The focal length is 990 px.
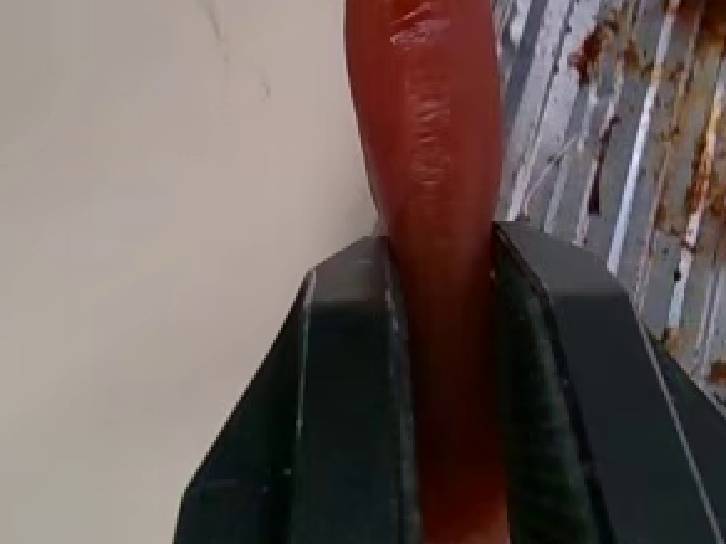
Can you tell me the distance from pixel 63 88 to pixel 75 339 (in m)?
0.048

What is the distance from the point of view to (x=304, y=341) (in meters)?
0.072

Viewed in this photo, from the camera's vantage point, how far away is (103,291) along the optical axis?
0.568ft

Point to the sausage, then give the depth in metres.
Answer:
[421, 145], 0.089 metres

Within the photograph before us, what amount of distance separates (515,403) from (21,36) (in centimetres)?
14.2

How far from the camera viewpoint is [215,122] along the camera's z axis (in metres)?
0.182

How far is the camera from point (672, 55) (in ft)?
0.613

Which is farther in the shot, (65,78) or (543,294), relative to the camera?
(65,78)

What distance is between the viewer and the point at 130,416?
16.8 cm

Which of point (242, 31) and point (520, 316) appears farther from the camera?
point (242, 31)

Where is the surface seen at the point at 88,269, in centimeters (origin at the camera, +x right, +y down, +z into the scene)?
(-4.8, -0.1, 17.4)

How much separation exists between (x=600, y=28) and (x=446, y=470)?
0.124 metres

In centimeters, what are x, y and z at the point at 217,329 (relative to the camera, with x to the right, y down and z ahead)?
(-2.5, 1.0, 17.3)

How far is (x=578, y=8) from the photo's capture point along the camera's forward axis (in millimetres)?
188

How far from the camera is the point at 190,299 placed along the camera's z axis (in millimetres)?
174

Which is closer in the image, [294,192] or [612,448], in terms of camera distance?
[612,448]

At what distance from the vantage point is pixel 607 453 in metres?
0.062
